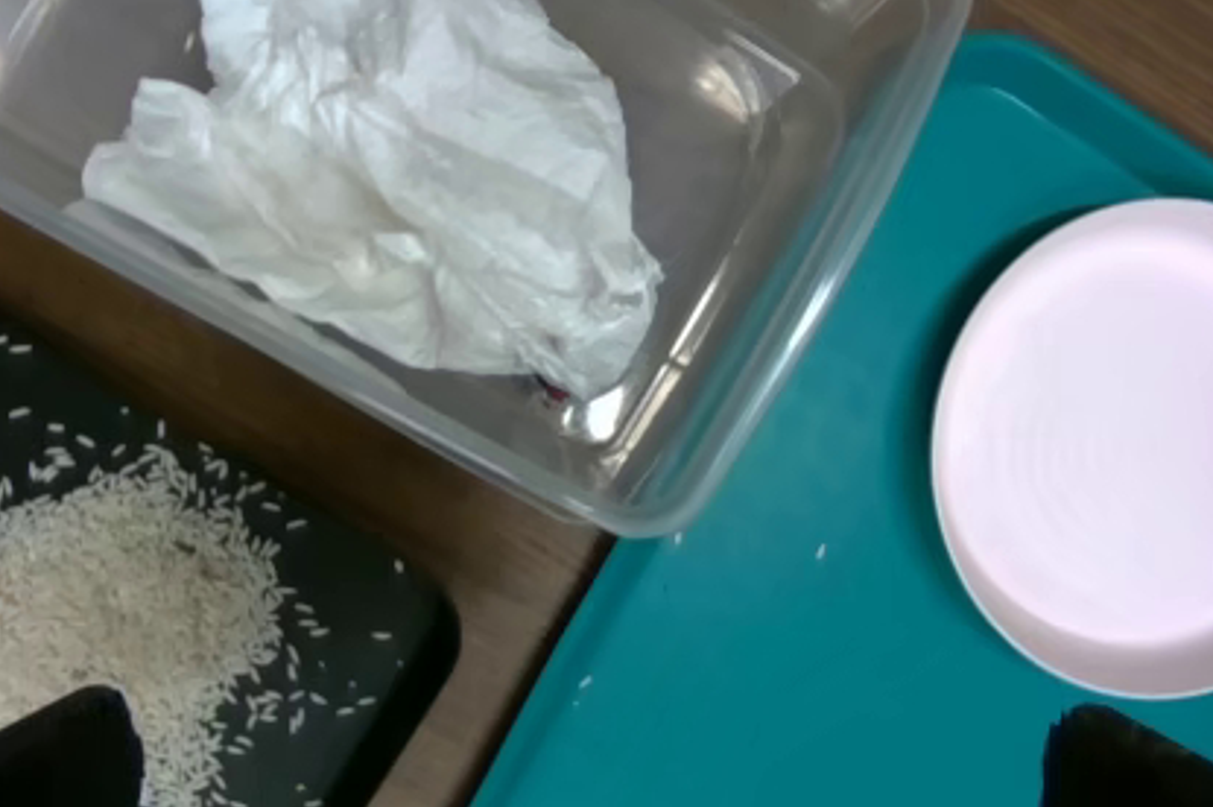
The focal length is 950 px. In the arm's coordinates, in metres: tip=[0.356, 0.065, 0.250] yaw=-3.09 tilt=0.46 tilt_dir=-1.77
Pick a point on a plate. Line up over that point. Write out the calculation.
Plate: pixel (1161, 428)
Going straight down, the gripper lands at: (508, 489)
Error right in the image ≈ 0.257 m
Error up in the image ≈ 0.024 m
Image right, in the arm's axes = (cos(yaw), sin(yaw)) = (cos(-3.09), sin(-3.09)) = (-0.999, -0.052)
Image up, in the arm's axes = (-sin(yaw), cos(yaw)) = (0.052, -0.999)
Move = error right · image right + error up · image up = 0.257 · (-0.999, -0.052) + 0.024 · (0.052, -0.999) = (-0.255, -0.037) m
Goal = tip + move = (0.356, 0.065) + (-0.255, -0.037) = (0.101, 0.028) m
Length of the move = √((-0.255)² + (-0.037)²) = 0.258 m
Already lined up (within 0.02 m)? 0.258 ≥ 0.02, so no
